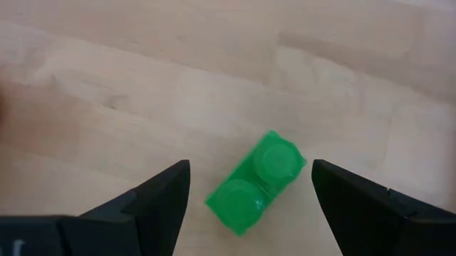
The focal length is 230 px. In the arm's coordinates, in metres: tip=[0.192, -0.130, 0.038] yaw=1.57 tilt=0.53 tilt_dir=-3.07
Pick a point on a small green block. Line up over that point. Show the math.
Small green block: at (256, 182)
Where the gripper would land: (250, 167)
Offset right in the image ≈ 0.004 m
Offset up in the image ≈ -0.008 m
Image right, in the arm's axes = (cos(yaw), sin(yaw)) = (cos(1.57), sin(1.57)) = (0.001, 1.000)
Image up, in the arm's axes = (-sin(yaw), cos(yaw)) = (-1.000, 0.001)
Move = offset right × image right + offset up × image up = 0.004 × (0.001, 1.000) + (-0.008) × (-1.000, 0.001) = (0.008, 0.004) m
Target = tip + move = (0.192, -0.130) + (0.008, 0.004) = (0.200, -0.126) m
Distance to move = √(0.008² + 0.004²) = 0.009 m
Lined up before the move (within 0.02 m)? 0.009 < 0.02, so yes
